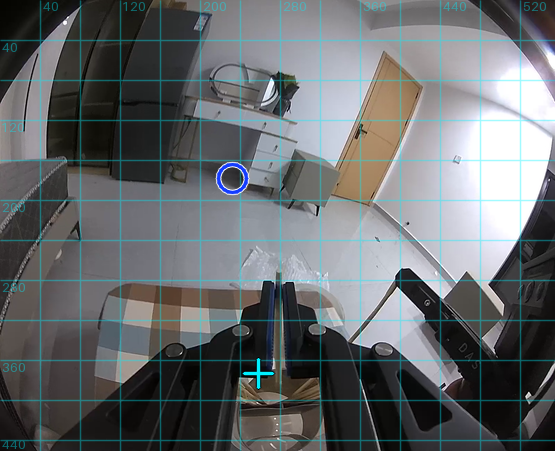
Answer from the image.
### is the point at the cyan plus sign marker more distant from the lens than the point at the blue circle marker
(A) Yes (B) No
(B)

